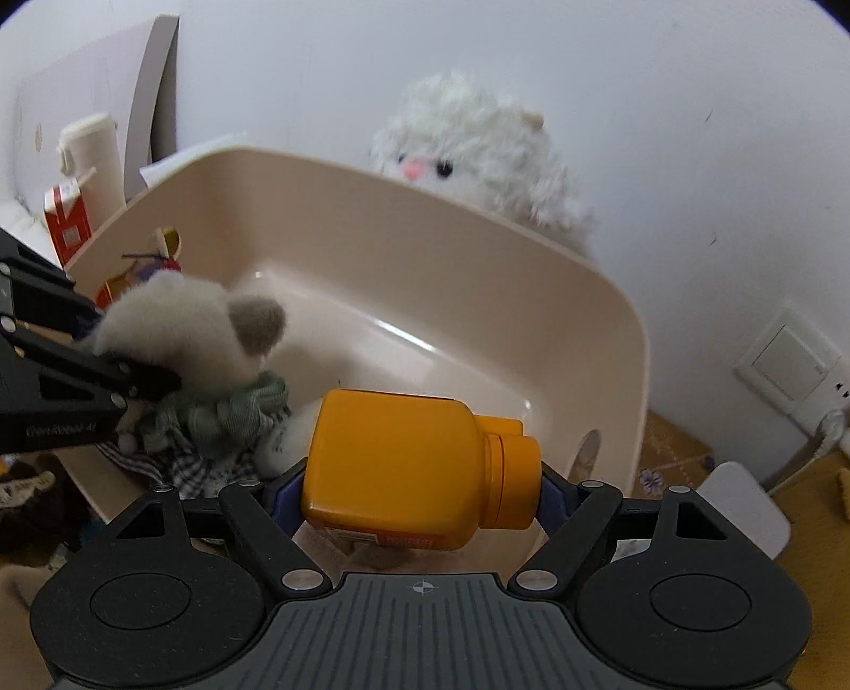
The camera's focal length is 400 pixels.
real distance the orange bottle @ (399, 470) to the beige plastic bin @ (405, 291) ... 16 cm
the orange bottle @ (399, 470) est. width ... 5 cm
estimated depth of the orange bottle @ (399, 470) ... 11 cm
length (the orange bottle @ (399, 470)) ... 7 cm
